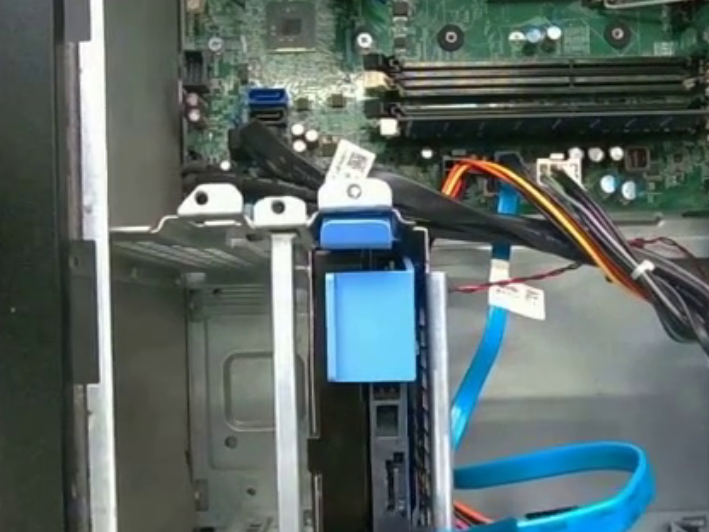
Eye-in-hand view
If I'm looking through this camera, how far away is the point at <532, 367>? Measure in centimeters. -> about 31.5 centimeters
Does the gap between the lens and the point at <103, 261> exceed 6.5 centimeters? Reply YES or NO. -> YES
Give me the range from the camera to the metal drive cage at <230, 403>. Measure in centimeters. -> about 31.4 centimeters
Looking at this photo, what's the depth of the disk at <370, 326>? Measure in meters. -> about 0.159 meters
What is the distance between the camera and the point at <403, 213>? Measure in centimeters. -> about 24.0 centimeters
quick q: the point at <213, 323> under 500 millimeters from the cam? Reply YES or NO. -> YES
